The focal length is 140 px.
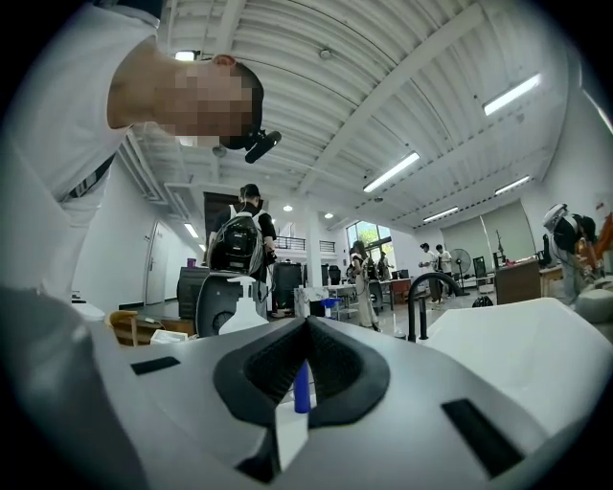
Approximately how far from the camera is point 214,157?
1.86 meters

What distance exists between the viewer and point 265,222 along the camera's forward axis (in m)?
1.08

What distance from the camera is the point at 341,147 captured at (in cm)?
186.4

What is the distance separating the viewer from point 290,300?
8.804ft

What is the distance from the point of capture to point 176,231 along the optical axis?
144.47 inches

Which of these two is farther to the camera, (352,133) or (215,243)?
(352,133)

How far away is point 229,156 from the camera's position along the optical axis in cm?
204.1

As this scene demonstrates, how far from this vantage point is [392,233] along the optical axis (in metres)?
5.87

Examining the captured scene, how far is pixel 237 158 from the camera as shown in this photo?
6.926 feet

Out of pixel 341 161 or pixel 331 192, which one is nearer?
pixel 341 161

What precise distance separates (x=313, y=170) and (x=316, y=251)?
1.55 meters

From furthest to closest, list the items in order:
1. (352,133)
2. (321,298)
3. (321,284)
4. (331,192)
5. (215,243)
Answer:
1. (331,192)
2. (321,284)
3. (321,298)
4. (352,133)
5. (215,243)

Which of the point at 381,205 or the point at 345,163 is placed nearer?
the point at 345,163

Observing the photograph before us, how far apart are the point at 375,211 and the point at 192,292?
4.71 metres

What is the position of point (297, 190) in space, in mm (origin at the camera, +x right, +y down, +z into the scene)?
(-214, -1162, 3071)

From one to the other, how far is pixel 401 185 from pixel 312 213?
7.302 feet

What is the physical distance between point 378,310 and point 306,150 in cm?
393.7

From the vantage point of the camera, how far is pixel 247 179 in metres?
2.63

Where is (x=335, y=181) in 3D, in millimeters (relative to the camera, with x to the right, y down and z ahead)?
(601, -1314, 2879)

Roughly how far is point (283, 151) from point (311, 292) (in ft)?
7.61

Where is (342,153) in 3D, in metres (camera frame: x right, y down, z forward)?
(0.596, -1.525, 2.183)

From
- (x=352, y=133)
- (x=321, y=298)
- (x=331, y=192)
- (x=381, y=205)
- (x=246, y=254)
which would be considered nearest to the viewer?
(x=246, y=254)

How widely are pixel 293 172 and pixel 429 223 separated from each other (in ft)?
17.94
